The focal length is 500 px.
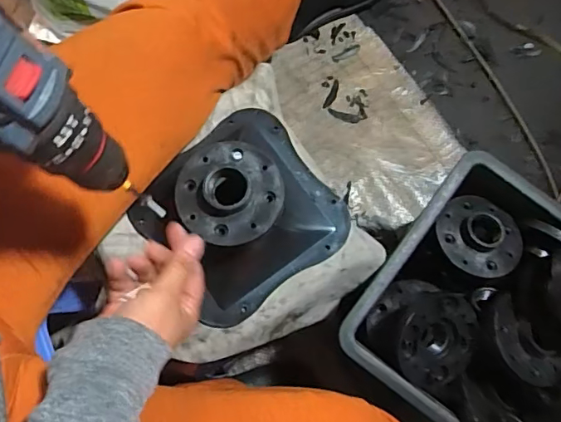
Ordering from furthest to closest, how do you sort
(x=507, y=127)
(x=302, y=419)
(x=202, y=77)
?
(x=507, y=127) > (x=202, y=77) > (x=302, y=419)

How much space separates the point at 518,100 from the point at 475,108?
7.3 cm

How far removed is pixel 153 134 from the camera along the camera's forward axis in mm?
473

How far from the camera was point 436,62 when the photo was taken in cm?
84.4

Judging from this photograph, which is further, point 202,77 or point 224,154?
point 202,77

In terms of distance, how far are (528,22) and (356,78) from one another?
0.317m

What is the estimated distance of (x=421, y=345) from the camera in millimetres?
519

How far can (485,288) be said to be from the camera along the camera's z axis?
0.557 meters

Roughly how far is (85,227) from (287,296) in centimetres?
20.0

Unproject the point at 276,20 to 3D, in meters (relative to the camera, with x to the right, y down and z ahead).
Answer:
(-0.005, -0.263, 0.685)

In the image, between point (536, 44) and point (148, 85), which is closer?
point (148, 85)

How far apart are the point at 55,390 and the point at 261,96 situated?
35.4 cm

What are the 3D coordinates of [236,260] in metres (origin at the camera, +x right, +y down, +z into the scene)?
(-0.043, 0.048, 0.486)

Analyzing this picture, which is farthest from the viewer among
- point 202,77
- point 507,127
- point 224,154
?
point 507,127

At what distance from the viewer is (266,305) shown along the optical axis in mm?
489

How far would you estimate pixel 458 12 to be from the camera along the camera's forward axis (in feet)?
2.840

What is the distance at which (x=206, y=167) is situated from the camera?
1.479ft

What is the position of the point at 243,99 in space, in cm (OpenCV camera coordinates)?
(-4.1, -12.3, 54.7)

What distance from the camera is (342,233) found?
505 mm

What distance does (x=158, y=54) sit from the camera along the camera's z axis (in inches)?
17.85

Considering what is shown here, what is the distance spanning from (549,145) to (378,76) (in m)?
0.298

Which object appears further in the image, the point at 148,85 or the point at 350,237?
the point at 350,237
